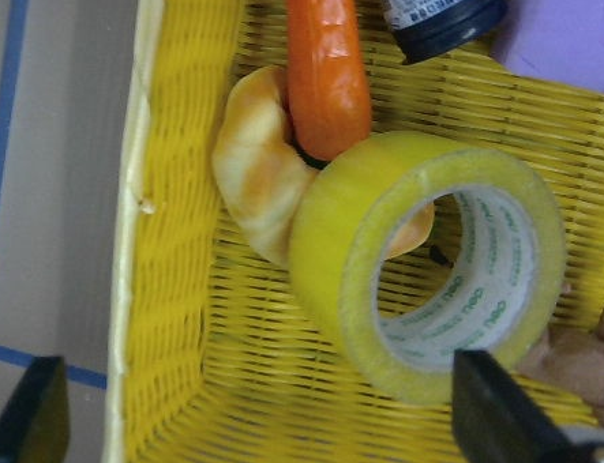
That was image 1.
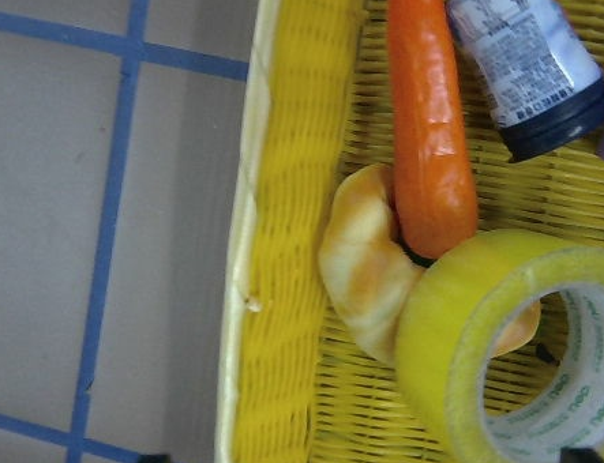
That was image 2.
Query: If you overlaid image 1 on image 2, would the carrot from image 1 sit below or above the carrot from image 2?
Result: above
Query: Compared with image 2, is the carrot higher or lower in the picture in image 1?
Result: higher
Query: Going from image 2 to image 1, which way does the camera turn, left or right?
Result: right
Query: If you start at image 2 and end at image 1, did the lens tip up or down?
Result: down
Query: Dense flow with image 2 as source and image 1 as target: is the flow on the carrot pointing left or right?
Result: left
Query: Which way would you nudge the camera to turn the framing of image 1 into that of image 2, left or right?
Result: left
